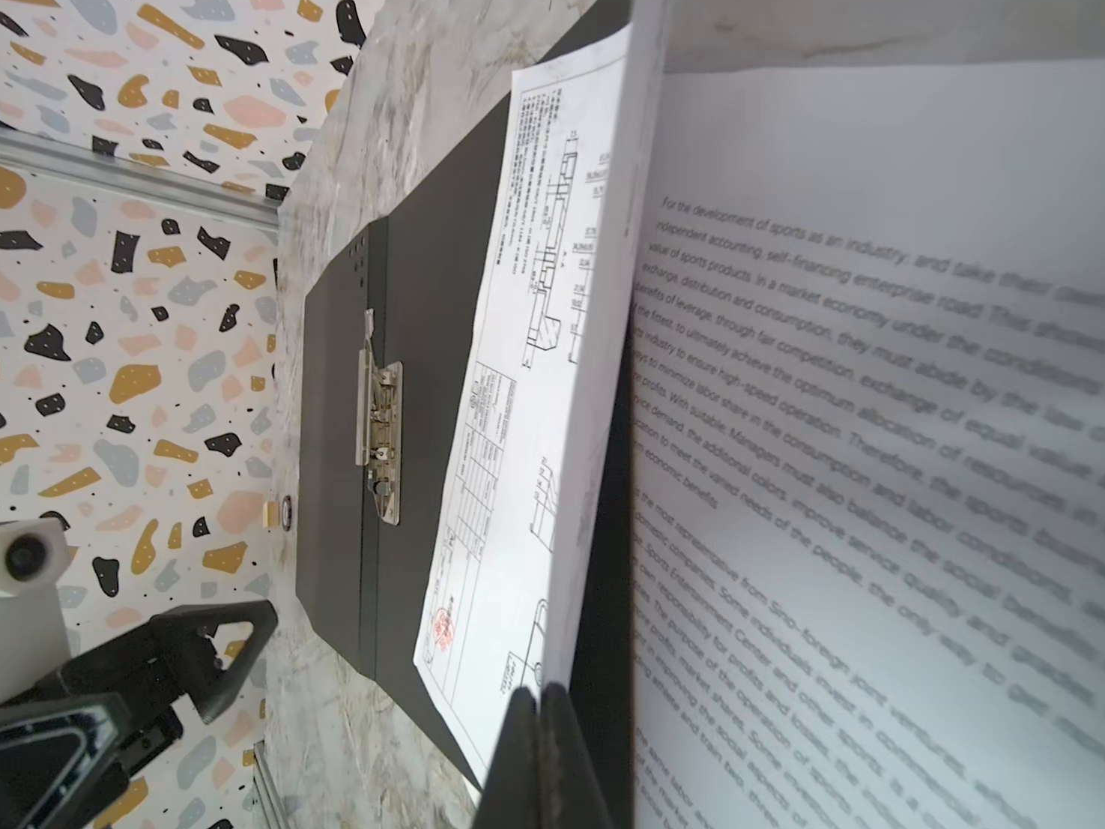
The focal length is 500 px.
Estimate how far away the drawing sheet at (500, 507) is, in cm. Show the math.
Physical size ≈ 29.4 cm
Opposite edges: (466, 758), (564, 55)
Size in the image = √((564 - 466)² + (758 - 55)²) = 710 px
Depth = focal length · physical size / size in the image = 500 · 29.4 / 710 = 20.7 cm
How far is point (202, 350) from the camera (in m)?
0.713
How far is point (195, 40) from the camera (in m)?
0.473
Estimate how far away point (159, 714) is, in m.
0.289
